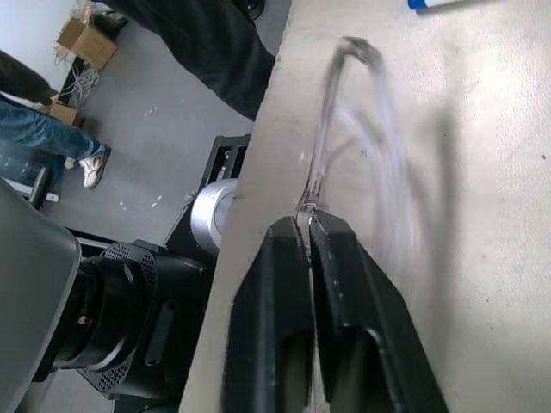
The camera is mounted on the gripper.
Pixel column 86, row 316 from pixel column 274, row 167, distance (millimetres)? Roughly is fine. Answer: 163
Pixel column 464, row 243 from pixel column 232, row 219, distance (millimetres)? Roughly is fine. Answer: 98
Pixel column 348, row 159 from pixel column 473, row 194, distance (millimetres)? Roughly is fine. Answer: 46
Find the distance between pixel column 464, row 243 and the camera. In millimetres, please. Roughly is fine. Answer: 105
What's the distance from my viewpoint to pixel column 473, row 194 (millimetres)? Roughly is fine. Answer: 108
